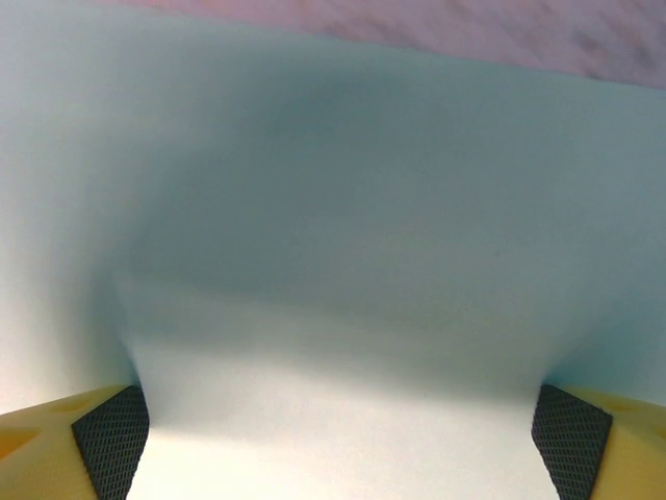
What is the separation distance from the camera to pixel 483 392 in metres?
0.091

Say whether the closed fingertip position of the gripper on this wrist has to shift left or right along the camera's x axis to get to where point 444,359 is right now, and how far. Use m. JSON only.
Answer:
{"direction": "right", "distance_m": 0.023}

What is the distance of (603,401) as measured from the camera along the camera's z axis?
7.9cm

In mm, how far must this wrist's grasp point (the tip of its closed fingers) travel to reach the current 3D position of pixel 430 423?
21

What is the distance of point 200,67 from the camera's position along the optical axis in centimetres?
6.9

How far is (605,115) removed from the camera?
7.0 centimetres

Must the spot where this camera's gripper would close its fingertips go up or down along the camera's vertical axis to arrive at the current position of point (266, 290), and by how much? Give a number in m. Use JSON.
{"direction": "up", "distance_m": 0.027}

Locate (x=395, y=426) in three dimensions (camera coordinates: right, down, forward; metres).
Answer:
(0.014, 0.040, 0.095)

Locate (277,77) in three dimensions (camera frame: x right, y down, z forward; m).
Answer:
(-0.010, -0.030, 0.070)

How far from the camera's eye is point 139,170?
0.076m

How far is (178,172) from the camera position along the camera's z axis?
0.076 metres

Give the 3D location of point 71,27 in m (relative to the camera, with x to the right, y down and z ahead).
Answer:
(-0.044, -0.038, 0.068)

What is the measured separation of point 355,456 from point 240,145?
7.6 cm

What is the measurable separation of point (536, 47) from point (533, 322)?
0.052m

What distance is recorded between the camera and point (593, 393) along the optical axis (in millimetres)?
83

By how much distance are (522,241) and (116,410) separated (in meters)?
0.089

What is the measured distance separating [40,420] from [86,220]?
1.48 inches

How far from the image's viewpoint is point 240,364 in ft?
0.295

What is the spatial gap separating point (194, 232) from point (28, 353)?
5.0cm

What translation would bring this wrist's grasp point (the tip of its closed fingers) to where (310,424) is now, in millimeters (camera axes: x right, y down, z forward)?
(-7, 5, 2)

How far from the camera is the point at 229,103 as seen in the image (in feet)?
0.233
